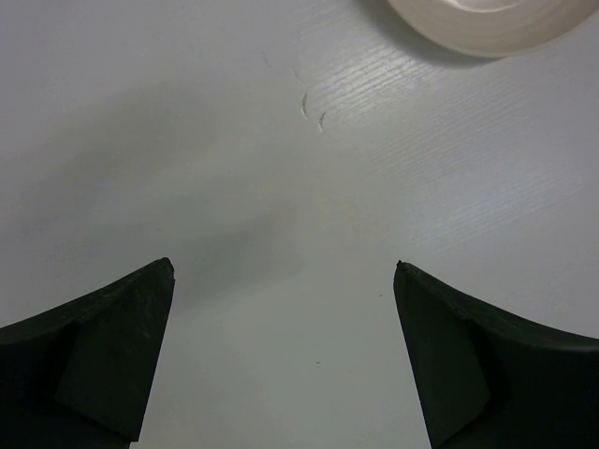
**How far is the cream plate at (488, 19) from the end effector fingertips, in mm?**
227 millimeters

